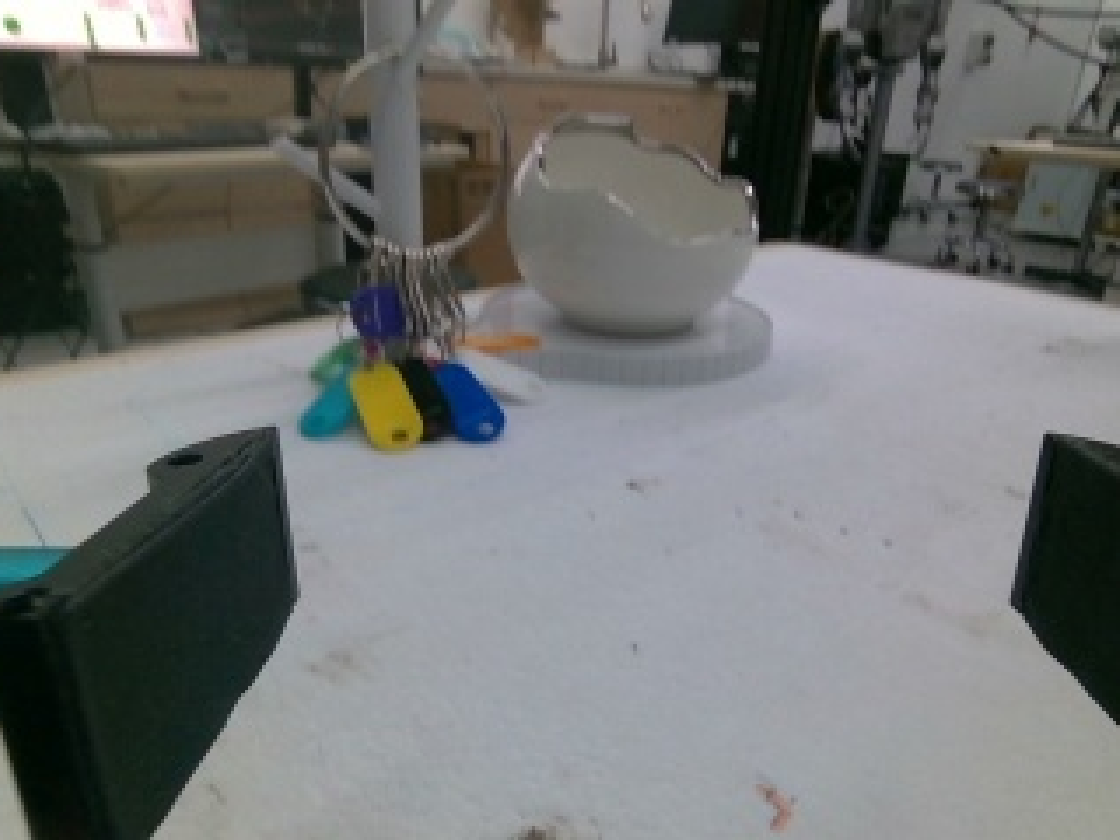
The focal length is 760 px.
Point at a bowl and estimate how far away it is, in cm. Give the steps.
Position in the image: (631, 225)
Edge pixels: (518, 178), (729, 289)
Size in the image = √((729 − 518)² + (289 − 178)²) = 238 px
Real size ≈ 12.1 cm
Distance = focal length × real size / size in the image = 760 × 12.1 / 238 = 38.6 cm
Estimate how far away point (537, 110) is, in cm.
270.8
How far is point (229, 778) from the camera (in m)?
0.154
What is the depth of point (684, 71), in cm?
317.0
